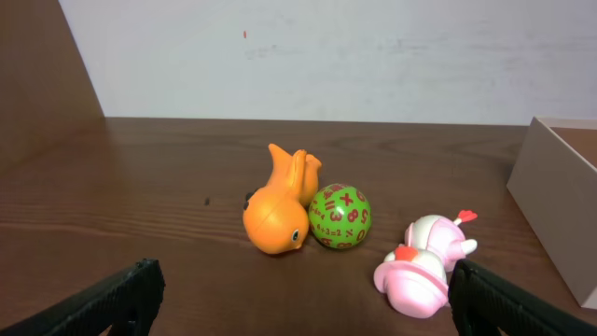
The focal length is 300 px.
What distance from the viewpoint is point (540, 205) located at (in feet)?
1.08

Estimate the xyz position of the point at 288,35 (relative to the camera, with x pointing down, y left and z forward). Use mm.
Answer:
(-245, 23, 559)

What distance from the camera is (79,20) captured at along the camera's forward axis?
0.61 metres

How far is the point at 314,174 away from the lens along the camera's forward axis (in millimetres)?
374

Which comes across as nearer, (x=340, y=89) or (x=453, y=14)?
(x=453, y=14)

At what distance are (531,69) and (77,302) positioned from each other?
0.67 metres

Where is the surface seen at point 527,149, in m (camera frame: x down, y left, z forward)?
(-0.023, -0.275, 0.365)

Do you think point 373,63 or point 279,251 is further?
point 373,63

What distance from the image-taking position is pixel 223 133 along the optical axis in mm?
599

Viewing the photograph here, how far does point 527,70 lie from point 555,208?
34.0cm

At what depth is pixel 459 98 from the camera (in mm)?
568

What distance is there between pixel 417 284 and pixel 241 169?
319 millimetres

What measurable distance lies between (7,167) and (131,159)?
0.20 metres

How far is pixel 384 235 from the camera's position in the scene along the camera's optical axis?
0.34m

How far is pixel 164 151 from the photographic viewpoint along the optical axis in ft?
1.78

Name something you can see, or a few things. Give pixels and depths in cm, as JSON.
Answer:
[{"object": "orange toy", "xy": [275, 210], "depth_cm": 29.8}, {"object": "pink-and-white toy", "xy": [424, 261], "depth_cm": 24.8}, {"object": "green ball", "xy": [339, 217], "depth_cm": 29.5}]

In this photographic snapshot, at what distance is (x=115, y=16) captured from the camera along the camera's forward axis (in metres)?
0.59

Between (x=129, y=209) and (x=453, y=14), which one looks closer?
(x=129, y=209)
